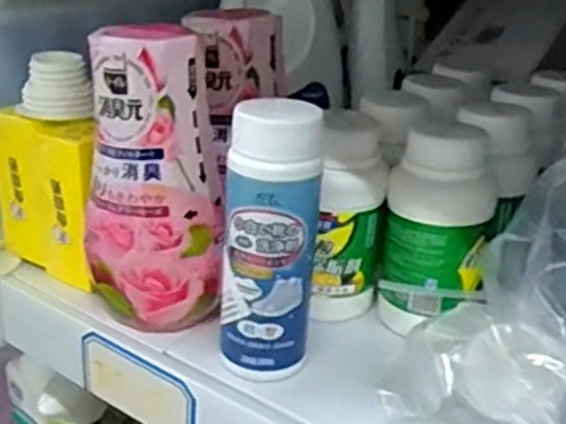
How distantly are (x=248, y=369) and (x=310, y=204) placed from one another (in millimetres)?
101

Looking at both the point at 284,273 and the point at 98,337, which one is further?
the point at 98,337

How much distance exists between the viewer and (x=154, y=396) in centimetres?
42.8

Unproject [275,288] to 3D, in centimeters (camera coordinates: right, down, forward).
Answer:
(-0.4, 3.9, 38.5)

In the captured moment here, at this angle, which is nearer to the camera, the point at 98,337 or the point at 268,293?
the point at 268,293

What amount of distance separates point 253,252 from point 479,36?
39.5 cm

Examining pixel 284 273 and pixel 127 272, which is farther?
pixel 127 272

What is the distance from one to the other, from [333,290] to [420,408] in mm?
105

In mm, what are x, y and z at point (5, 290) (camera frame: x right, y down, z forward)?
(-196, 56, 515)

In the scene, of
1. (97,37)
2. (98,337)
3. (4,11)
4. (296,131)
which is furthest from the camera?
(4,11)

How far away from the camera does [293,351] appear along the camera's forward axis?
0.406 metres

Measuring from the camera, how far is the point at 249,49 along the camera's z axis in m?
0.463

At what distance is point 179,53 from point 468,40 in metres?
0.364

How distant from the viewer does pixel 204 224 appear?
0.425 meters

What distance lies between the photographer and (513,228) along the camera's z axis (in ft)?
1.240

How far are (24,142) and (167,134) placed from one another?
0.131m

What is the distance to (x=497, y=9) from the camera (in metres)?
0.697

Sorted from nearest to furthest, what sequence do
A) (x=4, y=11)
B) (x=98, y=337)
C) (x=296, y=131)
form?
(x=296, y=131) → (x=98, y=337) → (x=4, y=11)

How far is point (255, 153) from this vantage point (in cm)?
36.4

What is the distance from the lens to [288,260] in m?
0.381

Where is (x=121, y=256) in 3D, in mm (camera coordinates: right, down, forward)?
(-94, 26, 426)

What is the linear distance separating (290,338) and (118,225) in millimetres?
116

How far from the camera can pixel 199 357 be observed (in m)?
0.425
